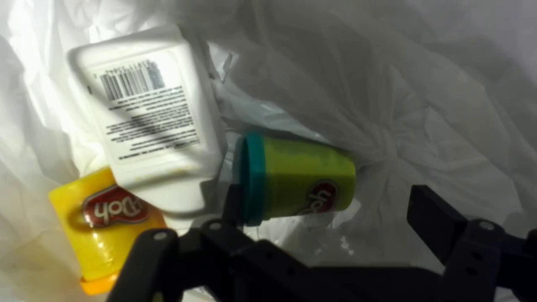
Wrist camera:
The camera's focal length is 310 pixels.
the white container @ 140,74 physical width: 6 centimeters
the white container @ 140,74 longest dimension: 9 centimeters
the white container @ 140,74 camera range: 13 centimeters
